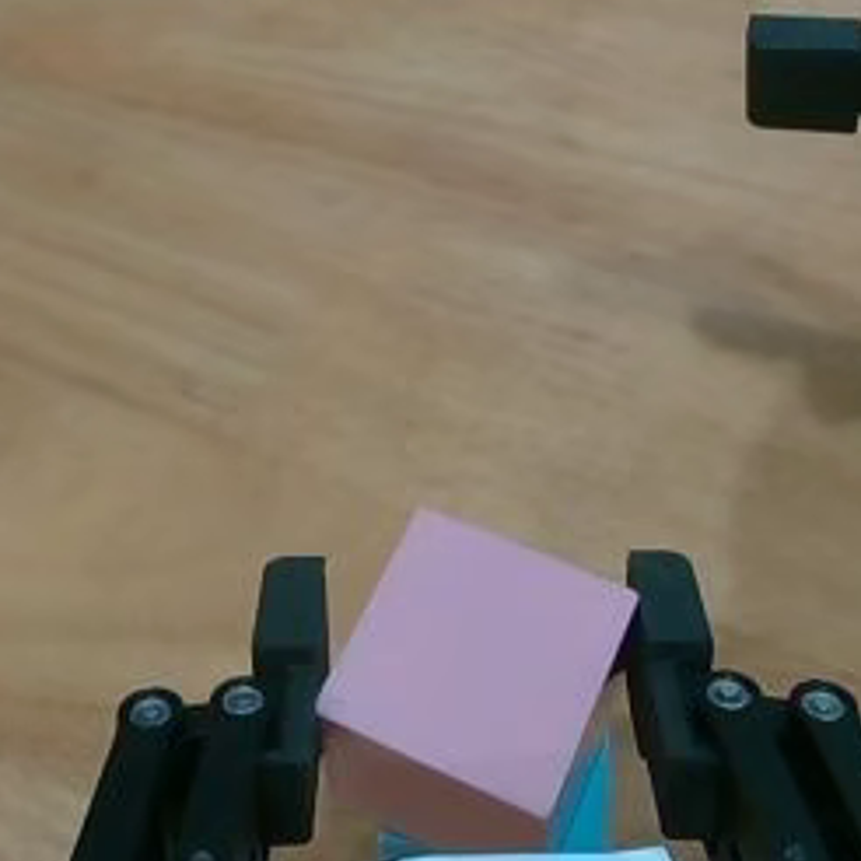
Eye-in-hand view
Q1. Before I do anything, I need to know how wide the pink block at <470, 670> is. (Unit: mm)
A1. 30mm

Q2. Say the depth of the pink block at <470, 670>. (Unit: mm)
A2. 162mm

